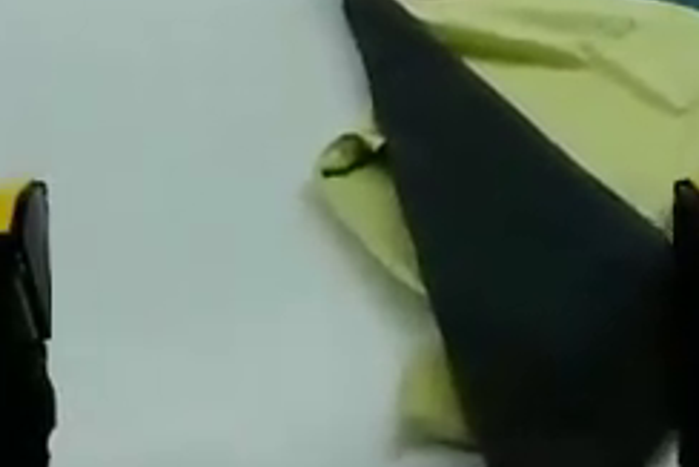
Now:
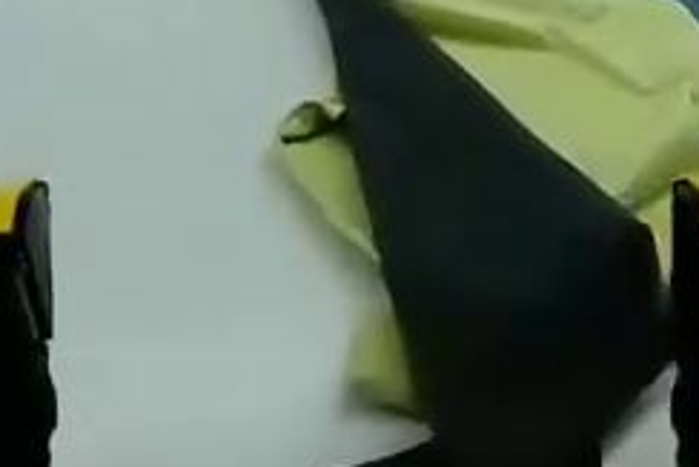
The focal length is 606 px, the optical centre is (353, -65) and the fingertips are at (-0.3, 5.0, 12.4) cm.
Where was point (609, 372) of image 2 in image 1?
[655, 399]
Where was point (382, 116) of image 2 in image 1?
[419, 143]
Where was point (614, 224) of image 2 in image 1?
[649, 248]
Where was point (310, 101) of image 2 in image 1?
[349, 133]
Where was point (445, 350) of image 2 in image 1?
[493, 381]
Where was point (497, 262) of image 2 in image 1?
[544, 295]
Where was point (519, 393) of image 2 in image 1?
[571, 425]
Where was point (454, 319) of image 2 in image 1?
[500, 349]
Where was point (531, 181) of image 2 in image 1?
[569, 207]
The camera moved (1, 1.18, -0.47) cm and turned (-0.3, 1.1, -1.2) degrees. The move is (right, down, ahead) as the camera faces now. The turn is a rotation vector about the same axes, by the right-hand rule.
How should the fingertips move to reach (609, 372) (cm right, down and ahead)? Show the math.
Match in image 1: (655, 399)
Lens distortion: too large to triangulate
Depth by eye ≈ 13.6 cm
Right of the camera ≈ 7.8 cm
Down from the camera ≈ 13.3 cm
Offset = (right, down, depth) - fingertips = (7.8, 13.3, 13.6) - (-0.3, 5.0, 12.4) = (8.1, 8.3, 1.2) cm
Between the fingers? no
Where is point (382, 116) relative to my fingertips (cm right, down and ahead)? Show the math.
Match in image 1: (419, 143)
Lens distortion: too large to triangulate
Depth by eye ≈ 25.7 cm
Right of the camera ≈ 1.2 cm
Down from the camera ≈ 7.9 cm
Offset = (right, down, depth) - fingertips = (1.2, 7.9, 25.7) - (-0.3, 5.0, 12.4) = (1.5, 2.9, 13.3) cm
Between the fingers? no
